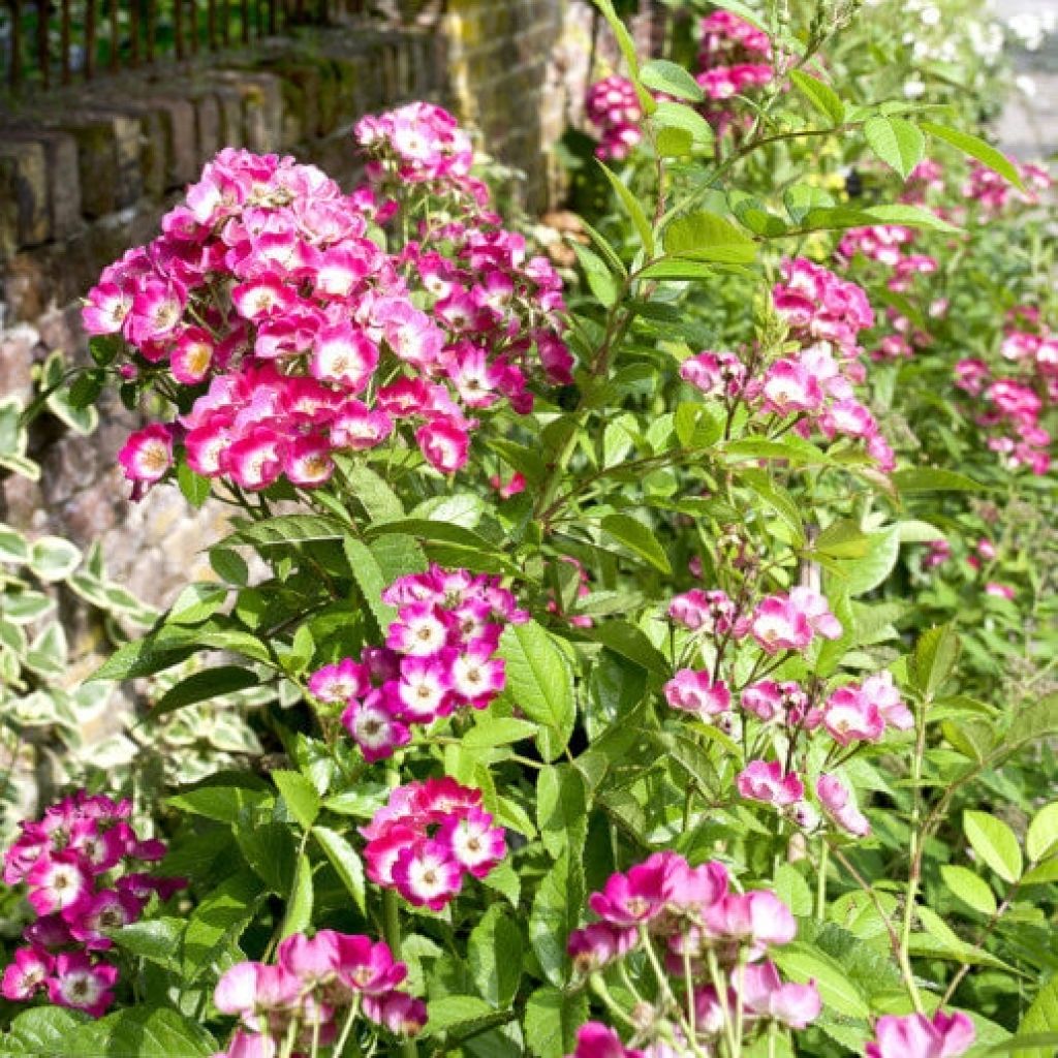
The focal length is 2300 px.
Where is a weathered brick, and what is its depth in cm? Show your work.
Position in the image: (105, 159)
Opposite edges: (96, 111), (116, 209)
Size in the image = sqrt((116 - 96)^2 + (209 - 111)^2) = 100 px
Actual size: about 9.5 cm
Distance from the camera = focal length * actual size / size in the image = 2300 * 9.5 / 100 = 218.5 cm
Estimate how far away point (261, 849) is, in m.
1.29
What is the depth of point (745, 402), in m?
1.51
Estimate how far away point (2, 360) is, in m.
2.03
